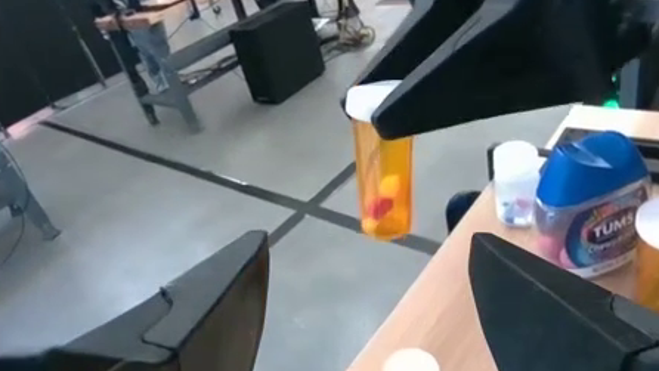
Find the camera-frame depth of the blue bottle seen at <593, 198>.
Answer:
1 foot.
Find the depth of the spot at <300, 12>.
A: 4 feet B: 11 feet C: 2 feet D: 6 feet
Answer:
B: 11 feet
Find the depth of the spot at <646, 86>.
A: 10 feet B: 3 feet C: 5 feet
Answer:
C: 5 feet
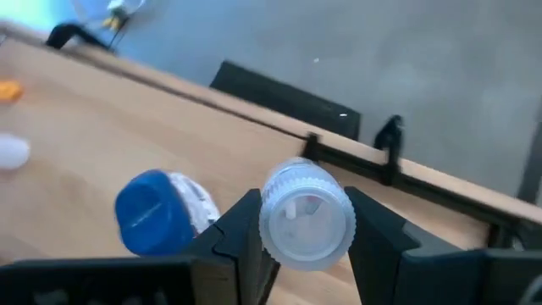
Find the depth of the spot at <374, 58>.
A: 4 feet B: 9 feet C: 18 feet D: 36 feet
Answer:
A: 4 feet
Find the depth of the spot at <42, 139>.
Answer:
1 foot.
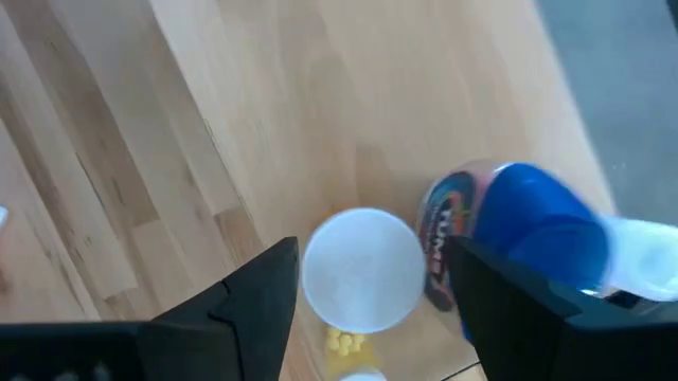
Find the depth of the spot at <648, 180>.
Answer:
4 feet.
